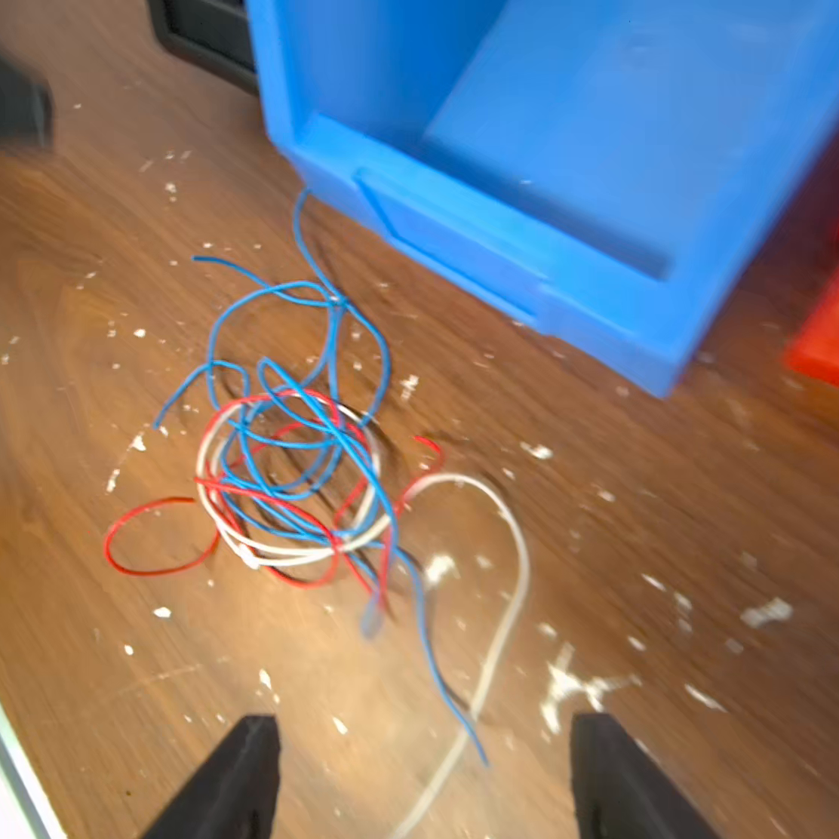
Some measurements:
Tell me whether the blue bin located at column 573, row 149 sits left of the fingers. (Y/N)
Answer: N
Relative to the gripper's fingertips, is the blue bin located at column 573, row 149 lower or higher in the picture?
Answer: higher
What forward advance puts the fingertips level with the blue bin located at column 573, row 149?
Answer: about 17.5 cm
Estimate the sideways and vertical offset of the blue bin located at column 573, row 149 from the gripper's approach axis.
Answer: right 6.7 cm and up 10.0 cm
